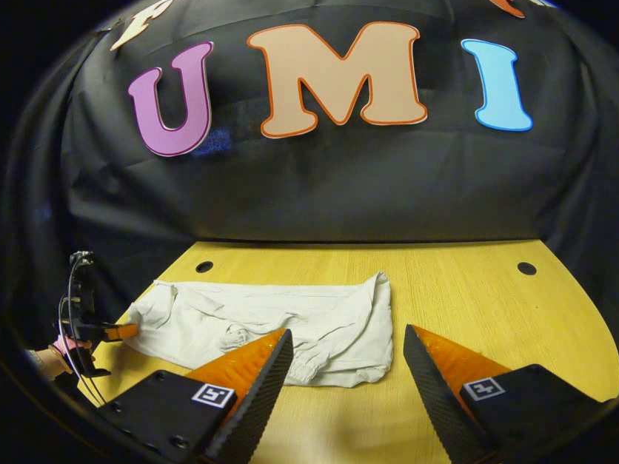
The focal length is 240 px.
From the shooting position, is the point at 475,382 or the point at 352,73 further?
the point at 352,73

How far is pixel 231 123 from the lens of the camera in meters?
0.49

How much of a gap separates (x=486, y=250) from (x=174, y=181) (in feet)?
3.06

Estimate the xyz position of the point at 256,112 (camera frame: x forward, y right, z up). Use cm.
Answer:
(47.3, -13.2, 30.8)

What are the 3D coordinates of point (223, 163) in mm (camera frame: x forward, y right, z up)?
(565, -227, 197)

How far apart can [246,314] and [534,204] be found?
2.666 feet

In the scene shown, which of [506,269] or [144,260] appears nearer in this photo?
[506,269]

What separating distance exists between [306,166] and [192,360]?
0.53 m

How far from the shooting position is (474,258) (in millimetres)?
507

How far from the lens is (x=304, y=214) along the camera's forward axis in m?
0.62

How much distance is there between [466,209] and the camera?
50.7 centimetres

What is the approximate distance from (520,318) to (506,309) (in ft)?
0.14

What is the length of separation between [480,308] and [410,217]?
31.1cm

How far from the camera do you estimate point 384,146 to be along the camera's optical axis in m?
0.48

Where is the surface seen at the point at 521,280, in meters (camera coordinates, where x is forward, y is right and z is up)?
(0.385, 0.501, -0.137)

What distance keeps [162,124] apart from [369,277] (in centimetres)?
71.9

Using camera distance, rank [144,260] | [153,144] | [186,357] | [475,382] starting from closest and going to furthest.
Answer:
[475,382]
[186,357]
[153,144]
[144,260]

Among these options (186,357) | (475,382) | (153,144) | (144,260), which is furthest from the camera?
(144,260)

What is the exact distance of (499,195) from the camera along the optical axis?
45.9cm

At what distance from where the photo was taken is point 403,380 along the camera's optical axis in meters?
0.28

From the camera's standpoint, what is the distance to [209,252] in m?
0.76

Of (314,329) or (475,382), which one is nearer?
(475,382)

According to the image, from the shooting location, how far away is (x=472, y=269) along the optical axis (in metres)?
0.47
